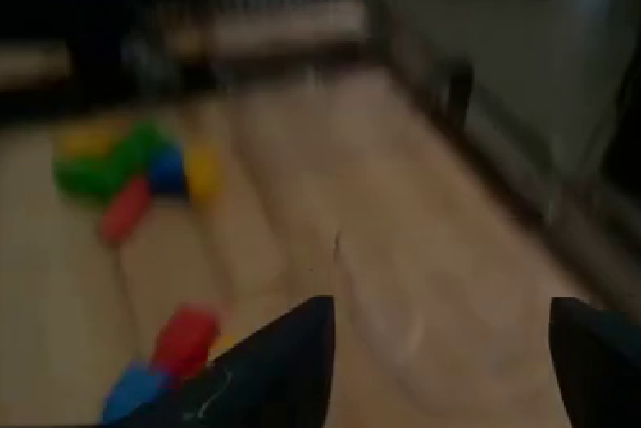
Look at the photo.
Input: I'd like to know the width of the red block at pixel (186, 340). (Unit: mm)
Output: Just about 38 mm.
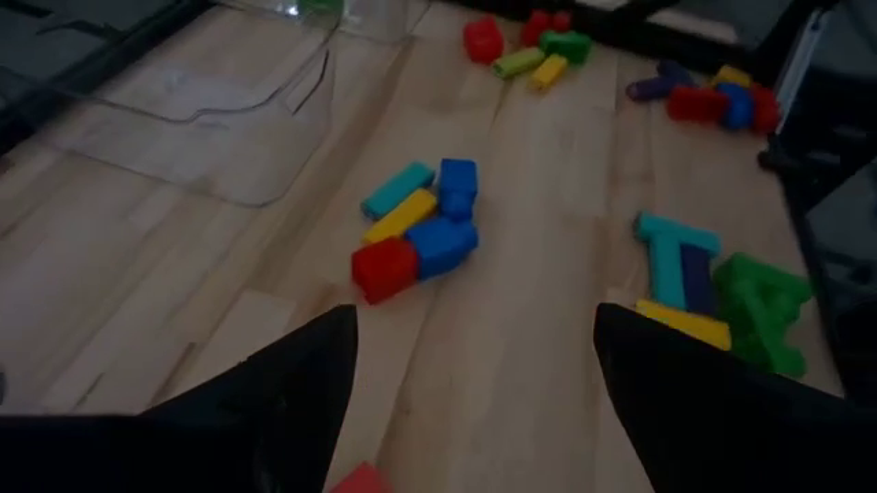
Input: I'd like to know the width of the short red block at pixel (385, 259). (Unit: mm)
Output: Just about 51 mm.
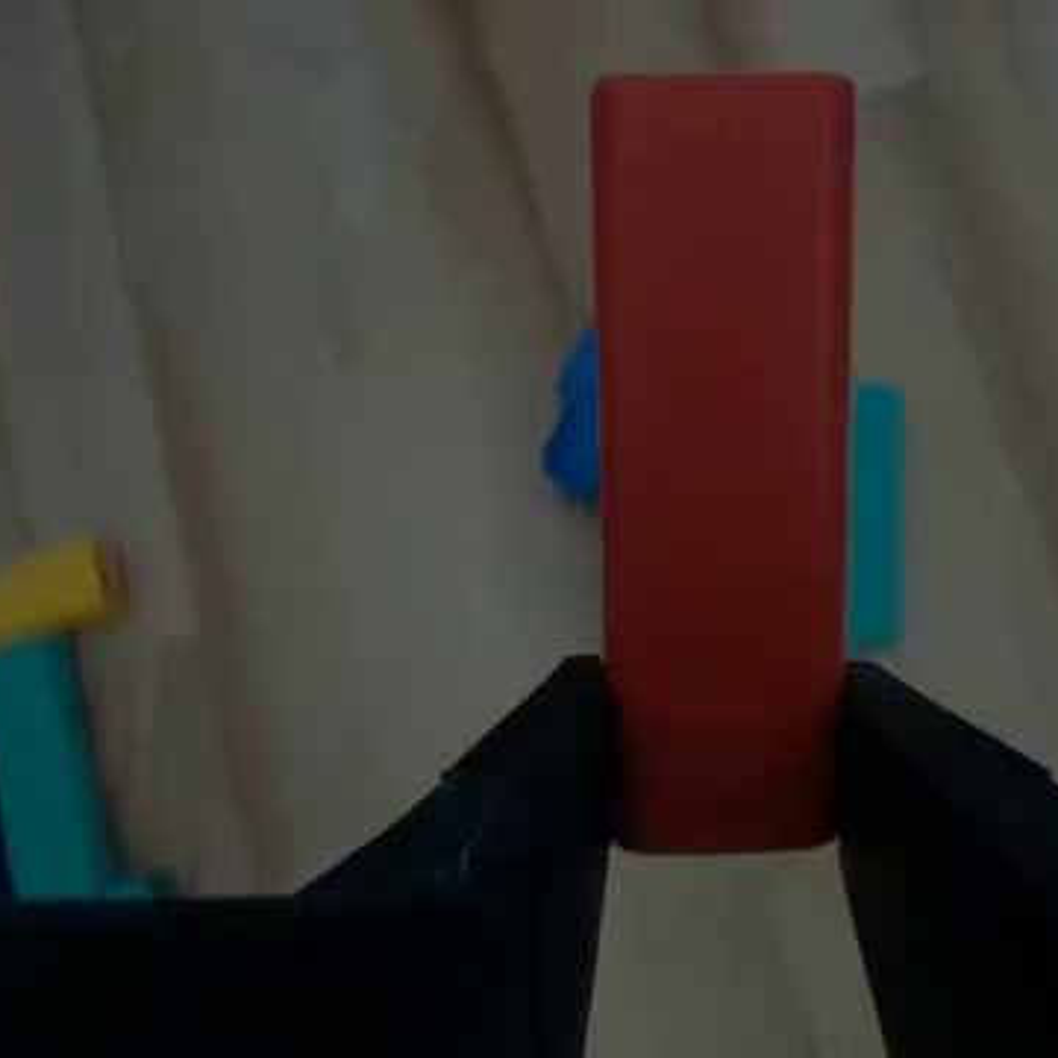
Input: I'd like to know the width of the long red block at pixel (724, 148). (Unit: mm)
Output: Just about 24 mm.
